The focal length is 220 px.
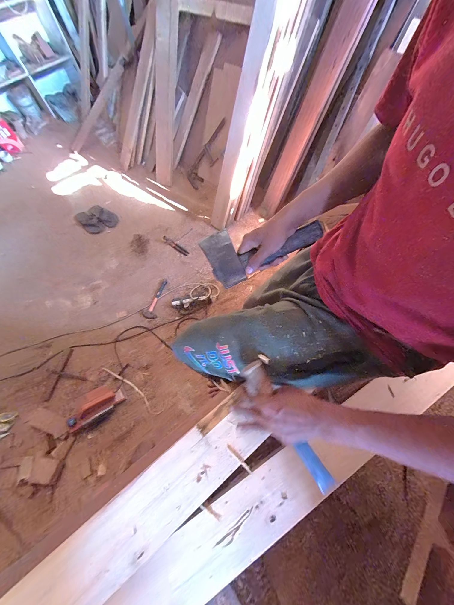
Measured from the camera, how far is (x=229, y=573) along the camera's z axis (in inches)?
15.21

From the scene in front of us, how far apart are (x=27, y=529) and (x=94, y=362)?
68.9cm

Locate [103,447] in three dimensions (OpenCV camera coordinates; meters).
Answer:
(-0.596, 0.699, 1.048)

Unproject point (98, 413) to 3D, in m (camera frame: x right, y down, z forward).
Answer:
(-0.622, 0.535, 1.050)

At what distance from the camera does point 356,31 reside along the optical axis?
1.01 meters

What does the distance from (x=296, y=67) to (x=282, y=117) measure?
0.668 ft

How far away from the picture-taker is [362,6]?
96.6 cm

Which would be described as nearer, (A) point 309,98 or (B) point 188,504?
(B) point 188,504

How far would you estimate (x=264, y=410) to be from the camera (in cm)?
36.8

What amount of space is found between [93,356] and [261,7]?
5.990ft

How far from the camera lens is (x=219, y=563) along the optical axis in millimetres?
392

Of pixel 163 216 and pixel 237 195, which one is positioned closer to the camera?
pixel 237 195

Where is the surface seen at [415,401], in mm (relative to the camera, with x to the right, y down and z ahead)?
(432, 227, 498)

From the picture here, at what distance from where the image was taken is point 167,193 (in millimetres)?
1817

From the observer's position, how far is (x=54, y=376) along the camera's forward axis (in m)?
1.22

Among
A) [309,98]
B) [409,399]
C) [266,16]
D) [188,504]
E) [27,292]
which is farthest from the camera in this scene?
[27,292]

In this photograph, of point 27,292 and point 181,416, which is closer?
point 181,416

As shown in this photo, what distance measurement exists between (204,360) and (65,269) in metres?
1.52

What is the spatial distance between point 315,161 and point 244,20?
90.9 centimetres

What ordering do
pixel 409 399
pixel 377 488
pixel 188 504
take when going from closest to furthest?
pixel 188 504 < pixel 409 399 < pixel 377 488

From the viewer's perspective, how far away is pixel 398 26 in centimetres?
106.2

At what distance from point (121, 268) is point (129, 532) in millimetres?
1413

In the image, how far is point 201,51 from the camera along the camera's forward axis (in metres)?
1.39
